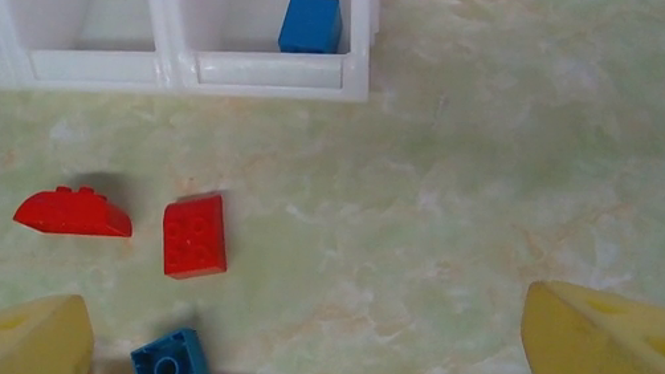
The red arched brick at pixel (72, 214) sits 10.0 inches from the gripper's fingertips.
In the gripper's forward direction, the gap from the tips to the small red brick at pixel (194, 234) measures 6.8 inches.
The axial distance from the jaws to the blue brick at pixel (171, 369) is 4.9 inches.
I need to move sideways to line up with the blue brick at pixel (171, 369), and the move is 2.7 inches to the left.
From the hand's current position, the small red brick at pixel (194, 234) is to the left.
The up/down offset of the blue brick at pixel (171, 369) from the tool axis, in the gripper's frame, is 6.7 inches down.
